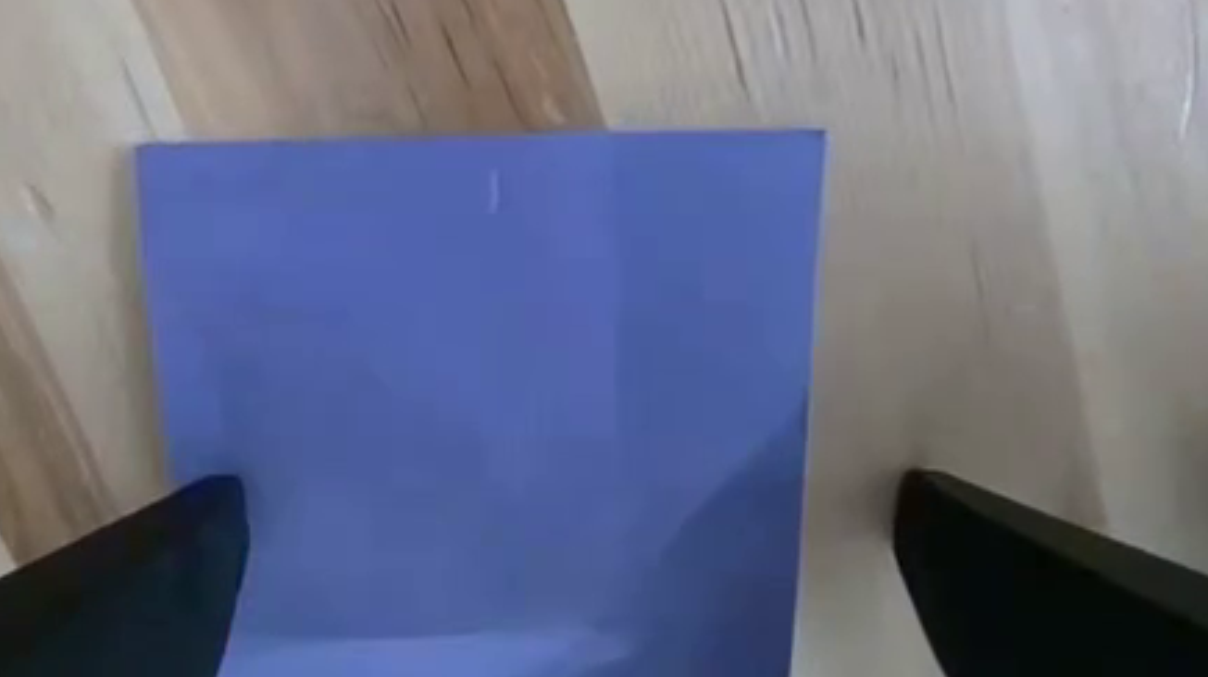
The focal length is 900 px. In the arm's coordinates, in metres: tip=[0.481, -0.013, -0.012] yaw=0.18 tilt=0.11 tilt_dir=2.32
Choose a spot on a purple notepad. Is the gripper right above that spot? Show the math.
Purple notepad: at (481, 425)
Spot straight below the gripper: (584, 515)
Gap right in the image: about -0.011 m
Gap up in the image: about 0.015 m
Image right, in the arm's axes = (cos(yaw), sin(yaw)) = (cos(0.18), sin(0.18)) = (0.984, 0.179)
Image up, in the arm's axes = (-sin(yaw), cos(yaw)) = (-0.179, 0.984)
Move = gap right * image right + gap up * image up = -0.011 * (0.984, 0.179) + 0.015 * (-0.179, 0.984) = (-0.014, 0.013) m
New position = tip + move = (0.481, -0.013) + (-0.014, 0.013) = (0.467, 0.000) m
Distance to move = sqrt((-0.014)^2 + 0.013^2) = 0.019 m
Lined up (within 0.02 m)? 0.019 < 0.02, so yes
